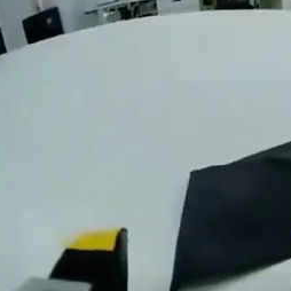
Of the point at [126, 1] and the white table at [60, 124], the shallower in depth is the white table at [60, 124].
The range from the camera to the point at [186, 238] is 15 centimeters.
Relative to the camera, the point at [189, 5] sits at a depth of 192 centimeters.
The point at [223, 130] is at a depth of 25 centimeters.
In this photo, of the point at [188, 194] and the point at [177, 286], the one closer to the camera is the point at [177, 286].
